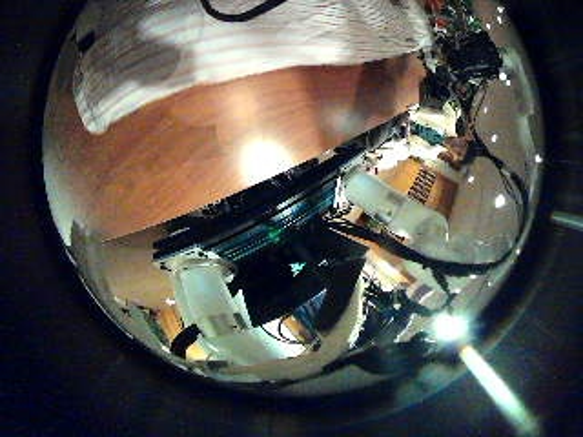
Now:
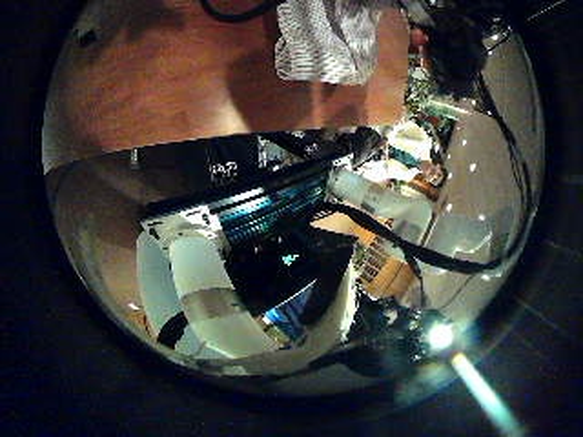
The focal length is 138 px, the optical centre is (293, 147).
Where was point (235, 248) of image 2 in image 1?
[243, 263]
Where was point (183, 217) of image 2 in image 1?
[183, 256]
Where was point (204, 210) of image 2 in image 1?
[199, 250]
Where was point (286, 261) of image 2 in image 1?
[294, 270]
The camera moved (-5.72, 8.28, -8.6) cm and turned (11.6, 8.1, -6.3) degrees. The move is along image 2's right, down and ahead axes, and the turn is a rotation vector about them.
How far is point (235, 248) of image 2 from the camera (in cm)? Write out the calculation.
Same point in image 1: (243, 263)
Lens distortion: too large to triangulate
Estimated depth ≈ 27.4 cm
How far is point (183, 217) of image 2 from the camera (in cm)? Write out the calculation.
Same point in image 1: (183, 256)
Lens distortion: too large to triangulate
Estimated depth ≈ 17.2 cm
